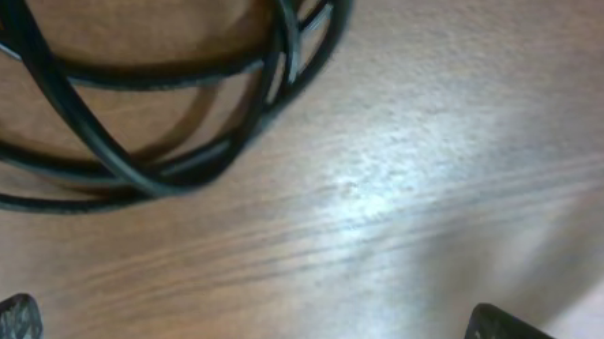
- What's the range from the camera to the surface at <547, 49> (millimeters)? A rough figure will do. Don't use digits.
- Two hundred fifteen millimetres.
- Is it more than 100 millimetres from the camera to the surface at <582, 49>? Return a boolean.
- True
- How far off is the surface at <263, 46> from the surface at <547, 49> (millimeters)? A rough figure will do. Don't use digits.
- One hundred thirty-eight millimetres.
